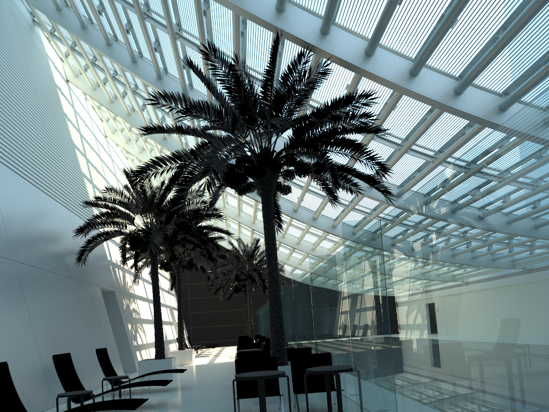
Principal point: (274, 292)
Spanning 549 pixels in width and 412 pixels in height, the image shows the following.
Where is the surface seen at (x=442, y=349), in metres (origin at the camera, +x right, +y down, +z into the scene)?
(1.57, 0.53, 4.36)

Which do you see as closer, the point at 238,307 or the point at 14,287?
the point at 14,287

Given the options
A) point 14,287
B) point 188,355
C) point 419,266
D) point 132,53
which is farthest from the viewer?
point 188,355

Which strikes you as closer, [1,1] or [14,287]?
[14,287]

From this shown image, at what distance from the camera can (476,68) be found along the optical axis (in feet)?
27.5

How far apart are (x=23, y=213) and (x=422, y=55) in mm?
9629

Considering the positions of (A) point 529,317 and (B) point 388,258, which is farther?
(B) point 388,258

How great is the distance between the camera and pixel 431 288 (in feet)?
14.8

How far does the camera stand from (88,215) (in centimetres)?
1765

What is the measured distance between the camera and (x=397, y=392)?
572 cm

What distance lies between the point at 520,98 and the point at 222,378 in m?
9.86

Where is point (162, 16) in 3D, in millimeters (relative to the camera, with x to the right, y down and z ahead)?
(-2895, -7161, 12105)

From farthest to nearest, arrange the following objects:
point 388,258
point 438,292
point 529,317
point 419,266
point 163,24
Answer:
point 163,24 → point 388,258 → point 419,266 → point 438,292 → point 529,317

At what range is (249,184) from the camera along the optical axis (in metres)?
9.91

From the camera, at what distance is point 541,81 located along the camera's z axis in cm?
817

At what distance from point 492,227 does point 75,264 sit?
13.4m

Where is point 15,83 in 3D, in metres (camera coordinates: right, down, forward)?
(-7.61, -6.17, 13.76)

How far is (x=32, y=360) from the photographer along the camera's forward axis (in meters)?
9.67

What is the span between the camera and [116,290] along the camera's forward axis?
18.7 metres

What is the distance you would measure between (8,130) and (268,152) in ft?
24.7

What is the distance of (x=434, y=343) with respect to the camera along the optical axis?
4527 millimetres

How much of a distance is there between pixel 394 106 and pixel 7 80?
10.7 metres

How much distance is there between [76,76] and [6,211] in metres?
13.3
